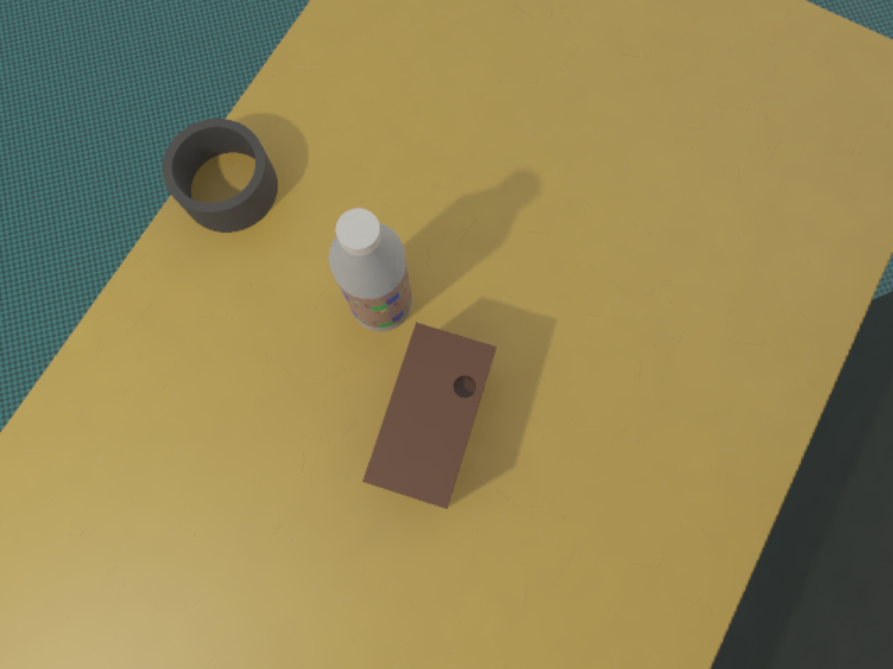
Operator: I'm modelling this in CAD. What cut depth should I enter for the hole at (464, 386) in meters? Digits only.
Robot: 0.011
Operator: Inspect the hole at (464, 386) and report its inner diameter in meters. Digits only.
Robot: 0.018
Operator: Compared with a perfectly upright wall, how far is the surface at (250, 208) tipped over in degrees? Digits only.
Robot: 0
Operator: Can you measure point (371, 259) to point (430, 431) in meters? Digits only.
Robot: 0.142
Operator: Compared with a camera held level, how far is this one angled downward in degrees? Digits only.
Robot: 76
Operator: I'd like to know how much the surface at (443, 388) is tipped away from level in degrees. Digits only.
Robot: 0
